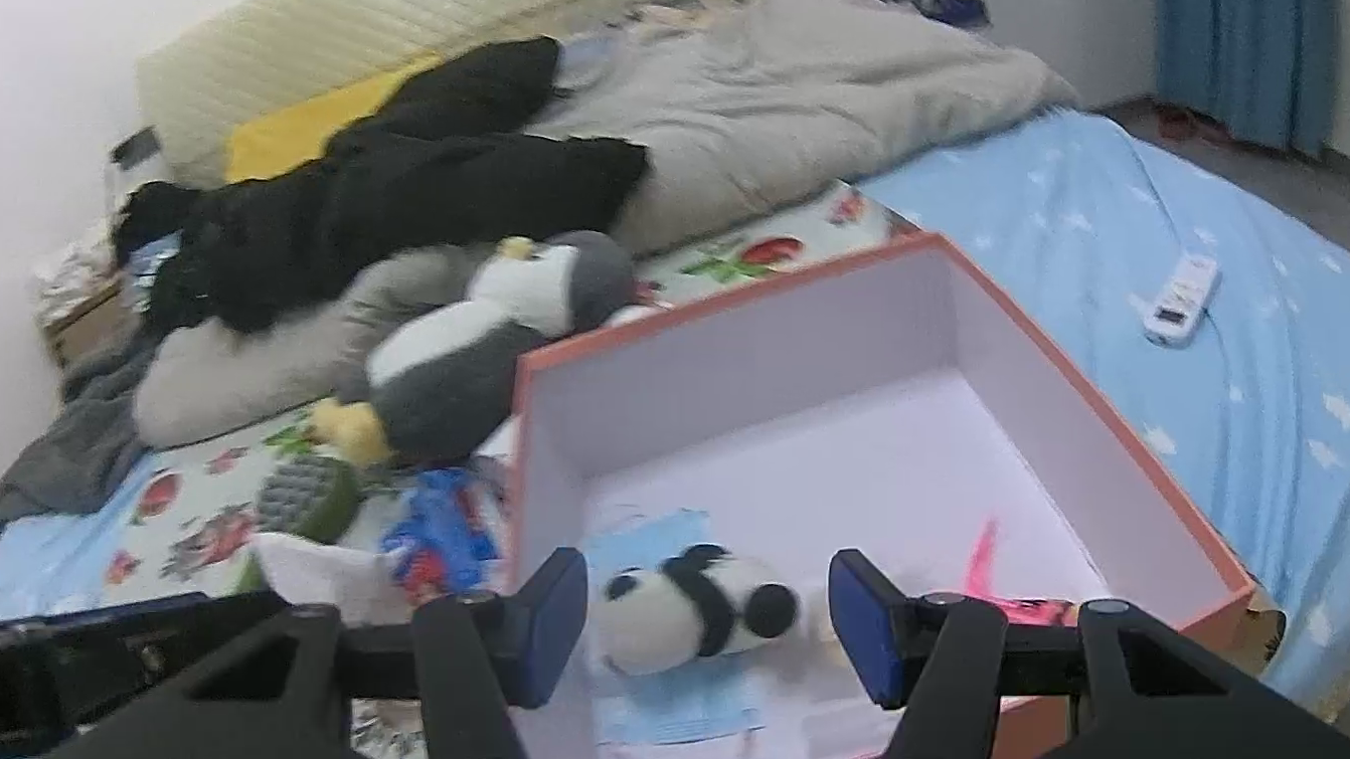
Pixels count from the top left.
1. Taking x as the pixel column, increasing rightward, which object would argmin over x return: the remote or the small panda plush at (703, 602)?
the small panda plush
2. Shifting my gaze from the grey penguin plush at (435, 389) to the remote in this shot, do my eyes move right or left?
right
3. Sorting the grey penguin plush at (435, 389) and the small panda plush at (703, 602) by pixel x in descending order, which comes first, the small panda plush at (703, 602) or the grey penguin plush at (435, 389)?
the small panda plush
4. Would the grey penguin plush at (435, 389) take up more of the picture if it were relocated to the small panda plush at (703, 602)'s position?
yes
